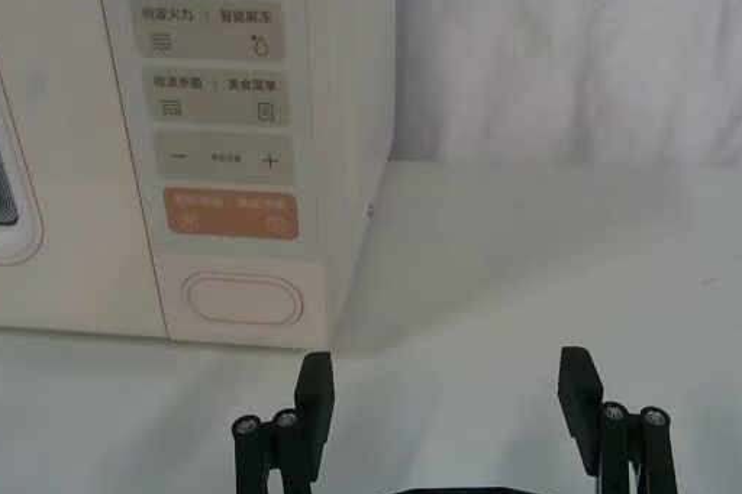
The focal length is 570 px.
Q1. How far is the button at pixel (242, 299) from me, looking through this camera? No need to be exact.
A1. 27 centimeters

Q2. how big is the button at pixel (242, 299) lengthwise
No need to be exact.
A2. 6 centimeters

